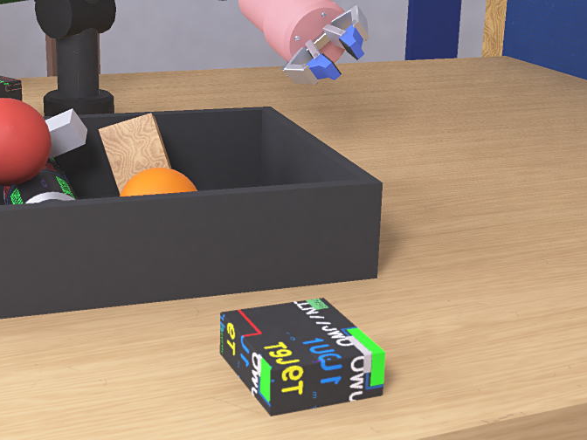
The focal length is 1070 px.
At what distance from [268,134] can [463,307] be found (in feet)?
1.001

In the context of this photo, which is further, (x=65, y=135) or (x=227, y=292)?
(x=65, y=135)

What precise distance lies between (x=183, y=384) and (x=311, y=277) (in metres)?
0.179

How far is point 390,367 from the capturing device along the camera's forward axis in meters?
0.659

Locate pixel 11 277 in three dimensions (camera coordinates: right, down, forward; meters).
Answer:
(-0.185, 0.038, 0.706)

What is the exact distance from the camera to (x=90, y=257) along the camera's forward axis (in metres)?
0.720

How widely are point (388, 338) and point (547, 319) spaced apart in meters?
0.119

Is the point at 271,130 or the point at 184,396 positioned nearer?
the point at 184,396

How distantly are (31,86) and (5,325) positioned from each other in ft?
2.541

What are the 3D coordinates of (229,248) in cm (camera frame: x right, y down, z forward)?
(-4.5, 2.0, 75.2)

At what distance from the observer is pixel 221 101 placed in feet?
4.501

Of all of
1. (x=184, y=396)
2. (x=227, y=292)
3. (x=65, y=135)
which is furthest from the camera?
(x=65, y=135)

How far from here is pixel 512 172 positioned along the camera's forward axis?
109.4cm

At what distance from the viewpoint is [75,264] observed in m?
0.718

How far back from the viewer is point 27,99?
4.428ft

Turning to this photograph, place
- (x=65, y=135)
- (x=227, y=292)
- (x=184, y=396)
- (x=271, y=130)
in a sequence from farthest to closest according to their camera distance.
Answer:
(x=271, y=130), (x=65, y=135), (x=227, y=292), (x=184, y=396)

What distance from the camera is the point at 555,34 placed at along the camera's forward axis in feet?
5.444

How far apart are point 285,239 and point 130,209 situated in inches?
4.52

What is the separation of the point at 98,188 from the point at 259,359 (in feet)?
1.342

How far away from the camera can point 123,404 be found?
60.6cm

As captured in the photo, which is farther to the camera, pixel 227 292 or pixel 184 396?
pixel 227 292

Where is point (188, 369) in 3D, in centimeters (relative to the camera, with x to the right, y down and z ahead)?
(-6.4, 9.1, 64.9)

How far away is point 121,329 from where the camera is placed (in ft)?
2.302
